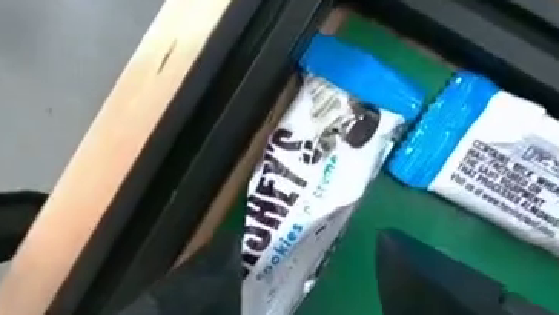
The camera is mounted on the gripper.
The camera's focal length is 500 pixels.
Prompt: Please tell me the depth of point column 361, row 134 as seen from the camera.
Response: Approximately 5.2 in.

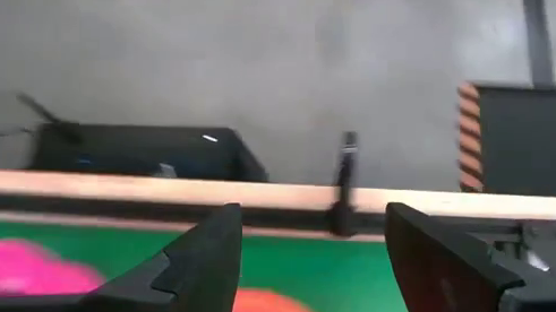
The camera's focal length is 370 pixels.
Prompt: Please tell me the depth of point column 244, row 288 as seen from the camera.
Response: Approximately 14.1 in.

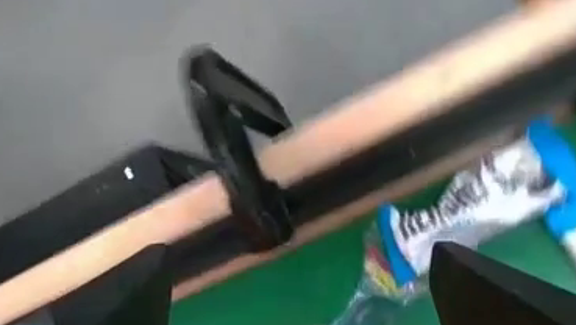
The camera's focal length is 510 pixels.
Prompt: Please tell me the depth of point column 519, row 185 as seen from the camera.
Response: Approximately 8.5 in.

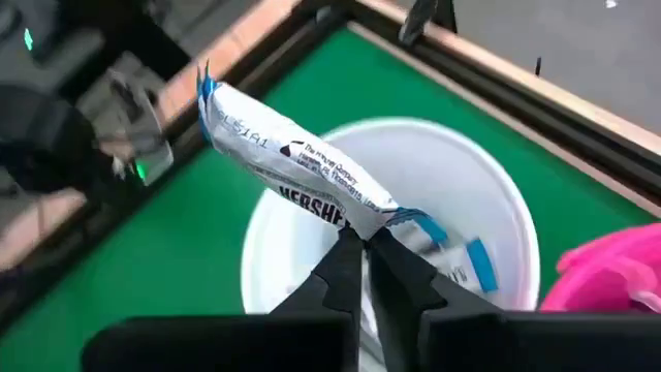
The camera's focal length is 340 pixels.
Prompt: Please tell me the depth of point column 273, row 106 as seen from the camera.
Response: Approximately 16.4 in.

